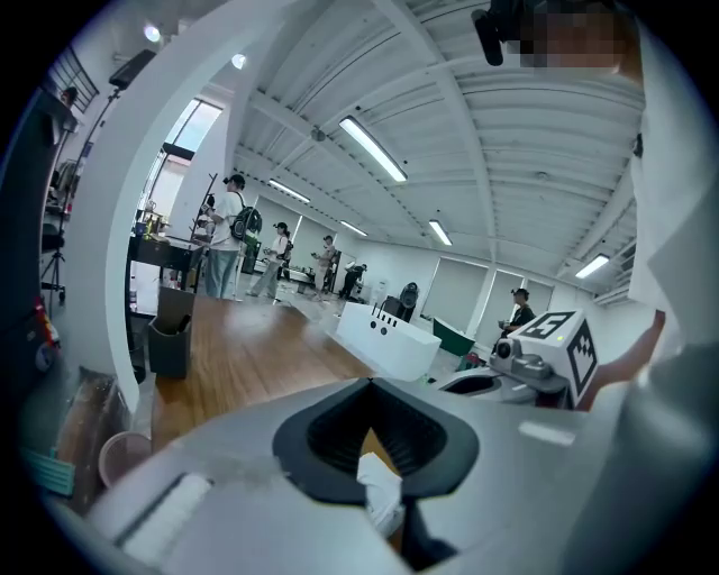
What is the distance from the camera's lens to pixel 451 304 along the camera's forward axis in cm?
425.3

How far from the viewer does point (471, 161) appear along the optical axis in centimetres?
139.4

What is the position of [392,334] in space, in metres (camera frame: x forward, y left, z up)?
(2.145, -0.369, -0.556)

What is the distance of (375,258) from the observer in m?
4.86

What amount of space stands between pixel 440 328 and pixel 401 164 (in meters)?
3.70

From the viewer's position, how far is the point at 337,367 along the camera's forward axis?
1.690 feet

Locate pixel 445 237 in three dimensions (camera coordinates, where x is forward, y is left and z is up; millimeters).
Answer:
(3408, -1770, 1172)

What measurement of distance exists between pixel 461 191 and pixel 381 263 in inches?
113.40

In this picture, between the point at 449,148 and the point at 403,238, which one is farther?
the point at 403,238

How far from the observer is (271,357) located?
0.43 m

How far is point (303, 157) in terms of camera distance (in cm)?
259.3

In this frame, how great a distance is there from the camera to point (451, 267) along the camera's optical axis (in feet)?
14.12

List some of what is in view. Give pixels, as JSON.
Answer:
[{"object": "crumpled white wipe", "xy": [383, 493]}]

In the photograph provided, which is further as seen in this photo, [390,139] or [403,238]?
[403,238]

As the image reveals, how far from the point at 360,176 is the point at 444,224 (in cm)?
212.8

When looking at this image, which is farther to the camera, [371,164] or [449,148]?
[371,164]

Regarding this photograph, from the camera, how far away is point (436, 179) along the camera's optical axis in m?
2.20

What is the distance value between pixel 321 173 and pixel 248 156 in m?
1.67
